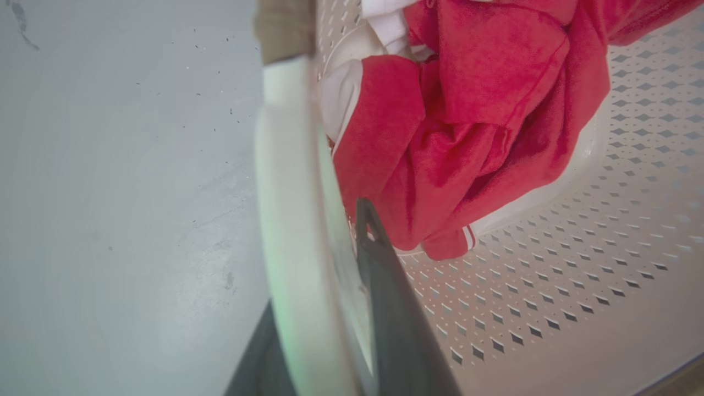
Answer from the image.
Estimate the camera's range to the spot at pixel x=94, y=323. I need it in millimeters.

255 millimeters

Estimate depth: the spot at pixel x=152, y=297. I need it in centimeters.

25.8 centimeters

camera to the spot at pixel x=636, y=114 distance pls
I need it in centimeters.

23.8 centimeters

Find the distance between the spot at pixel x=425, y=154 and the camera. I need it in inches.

7.2 inches

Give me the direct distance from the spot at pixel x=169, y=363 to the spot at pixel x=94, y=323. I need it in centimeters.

8.5 centimeters

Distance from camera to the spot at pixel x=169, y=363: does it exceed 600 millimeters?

no

